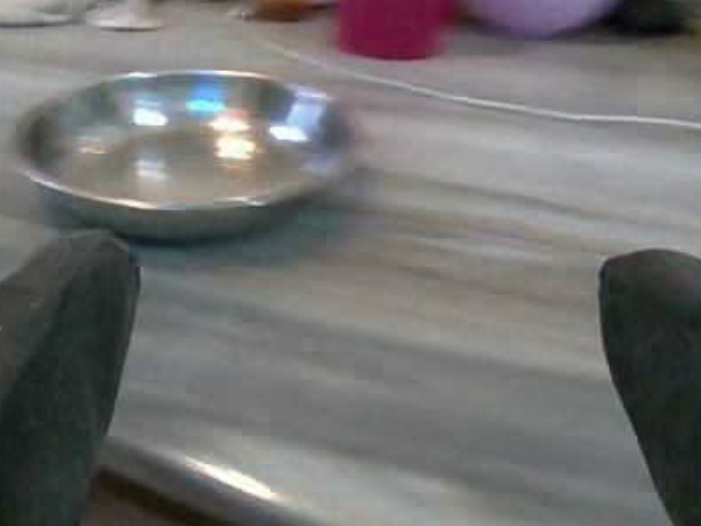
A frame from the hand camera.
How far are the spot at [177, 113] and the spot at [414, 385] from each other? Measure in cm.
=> About 20.6 centimetres, straight-line.
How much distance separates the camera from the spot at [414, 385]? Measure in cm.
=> 23.7 centimetres.
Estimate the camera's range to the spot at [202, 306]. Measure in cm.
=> The spot at [202, 306] sits about 26.0 centimetres away.
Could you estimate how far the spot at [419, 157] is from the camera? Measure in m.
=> I'd say 0.368 metres.
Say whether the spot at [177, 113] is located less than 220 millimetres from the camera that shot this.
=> no
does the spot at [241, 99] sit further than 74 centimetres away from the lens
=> no
